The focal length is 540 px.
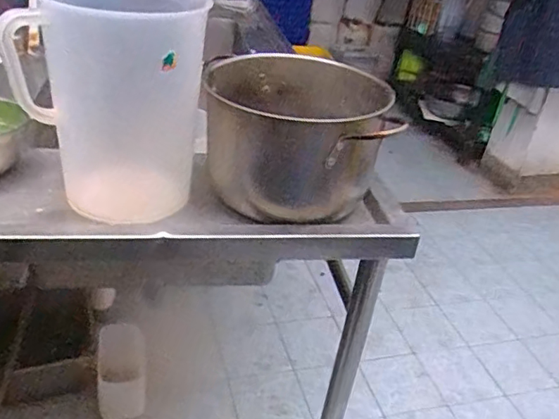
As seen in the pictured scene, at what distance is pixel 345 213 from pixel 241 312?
1.127 meters

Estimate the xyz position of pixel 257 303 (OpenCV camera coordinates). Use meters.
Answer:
(-0.075, 0.318, 1.837)

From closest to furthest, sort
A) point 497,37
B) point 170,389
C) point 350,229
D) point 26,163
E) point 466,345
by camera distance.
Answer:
1. point 350,229
2. point 26,163
3. point 170,389
4. point 466,345
5. point 497,37

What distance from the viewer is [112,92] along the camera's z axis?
65.9cm

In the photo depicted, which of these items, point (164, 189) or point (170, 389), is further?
point (170, 389)

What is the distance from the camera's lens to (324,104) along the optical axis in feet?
2.759

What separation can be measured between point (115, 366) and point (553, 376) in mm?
1291

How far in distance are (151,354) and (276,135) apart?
1.146m

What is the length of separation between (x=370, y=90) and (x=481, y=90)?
2.192 metres

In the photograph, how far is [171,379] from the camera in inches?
63.17

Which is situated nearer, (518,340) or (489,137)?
(518,340)

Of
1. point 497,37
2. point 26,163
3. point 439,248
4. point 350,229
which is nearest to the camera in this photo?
point 350,229

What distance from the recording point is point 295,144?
66.0 centimetres

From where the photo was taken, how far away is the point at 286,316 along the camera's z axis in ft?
6.002

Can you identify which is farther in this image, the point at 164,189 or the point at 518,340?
the point at 518,340

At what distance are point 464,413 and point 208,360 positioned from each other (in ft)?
2.460

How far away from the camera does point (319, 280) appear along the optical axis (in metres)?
1.977

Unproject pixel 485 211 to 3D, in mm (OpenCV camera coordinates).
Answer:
(927, 9, 2446)

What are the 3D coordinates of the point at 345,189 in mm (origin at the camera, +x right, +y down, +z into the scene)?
(94, -29, 773)

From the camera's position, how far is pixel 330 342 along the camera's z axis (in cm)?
175.5

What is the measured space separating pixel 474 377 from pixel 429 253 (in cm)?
65.6

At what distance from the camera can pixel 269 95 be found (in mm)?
865

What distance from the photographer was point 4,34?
1.904 feet
